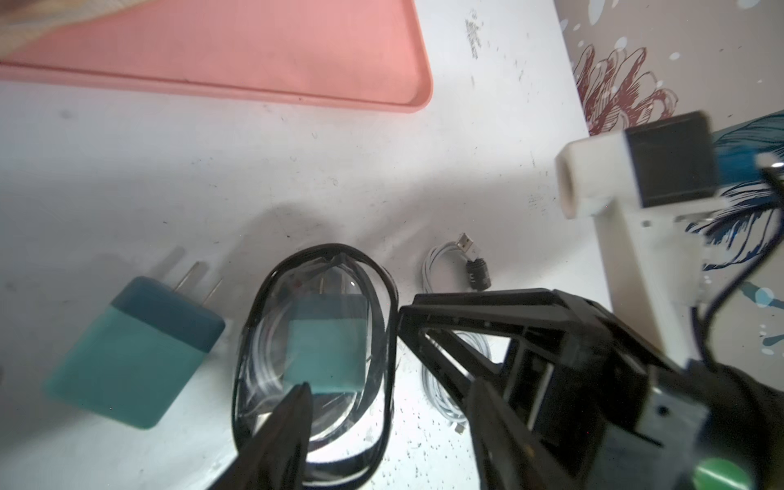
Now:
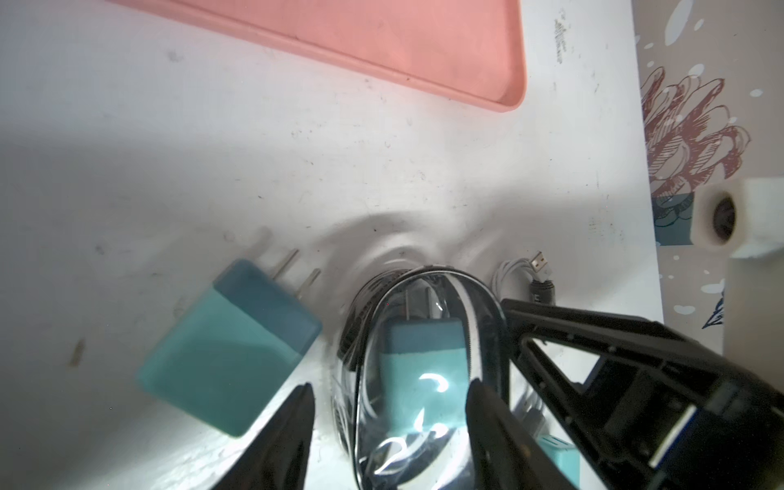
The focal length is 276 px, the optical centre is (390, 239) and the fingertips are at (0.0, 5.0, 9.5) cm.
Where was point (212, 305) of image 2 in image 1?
[109, 319]
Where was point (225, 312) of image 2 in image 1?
[122, 324]
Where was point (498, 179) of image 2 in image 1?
[418, 173]
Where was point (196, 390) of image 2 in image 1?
[99, 392]
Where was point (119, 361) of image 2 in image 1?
[39, 380]
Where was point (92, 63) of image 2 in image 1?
out of view
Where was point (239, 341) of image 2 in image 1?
[140, 347]
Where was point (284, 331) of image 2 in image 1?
[186, 333]
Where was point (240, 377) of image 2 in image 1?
[144, 377]
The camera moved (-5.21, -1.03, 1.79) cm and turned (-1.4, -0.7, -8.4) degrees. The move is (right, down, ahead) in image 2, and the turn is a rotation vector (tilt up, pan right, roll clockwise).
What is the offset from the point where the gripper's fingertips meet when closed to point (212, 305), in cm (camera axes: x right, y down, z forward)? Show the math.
In image 1: (109, 319)
Lens distortion: small
With the camera's turn undone = (109, 319) rotated by (1.4, 0.7, 8.4) degrees = (109, 270)
Parallax in x = 109 - 212 = -103 px
Pixels from centre = 109 - 390 = -281 px
Depth = (focal length * move right - pixels from centre * move ahead) / parallax = (276 * (-5.21) - (-281) * 1.79) / (-103) = (-1437.96 - (-502.99)) / (-103) = -934.97 / (-103) = 9.1 cm
Right of the camera ~ -5.9 cm
Down from the camera ~ 2.0 cm
Offset = (right, down, depth) - fingertips = (-5.9, 2.0, 9.1) - (0.0, 5.0, 9.5) = (-5.9, -3.0, -0.4) cm
Between the fingers? no
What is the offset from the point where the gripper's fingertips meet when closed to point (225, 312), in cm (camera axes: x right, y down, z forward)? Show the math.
In image 1: (122, 324)
Lens distortion: small
With the camera's turn undone = (122, 324) rotated by (1.4, 0.7, 8.4) degrees = (121, 277)
Parallax in x = 121 - 225 = -104 px
Pixels from centre = 121 - 390 = -269 px
Depth = (focal length * move right - pixels from centre * move ahead) / parallax = (276 * (-5.21) - (-269) * 1.79) / (-104) = (-1437.96 - (-481.51)) / (-104) = -956.45 / (-104) = 9.2 cm
Right of the camera = (x - centre x) * depth / focal length = (225 - 390) * 9.2 / 276 = -5.5 cm
Down from the camera = (y - centre y) * depth / focal length = (312 - 239) * 9.2 / 276 = 2.4 cm
Offset = (right, down, depth) - fingertips = (-5.5, 2.4, 9.2) - (0.0, 5.0, 9.5) = (-5.5, -2.6, -0.3) cm
Between the fingers? no
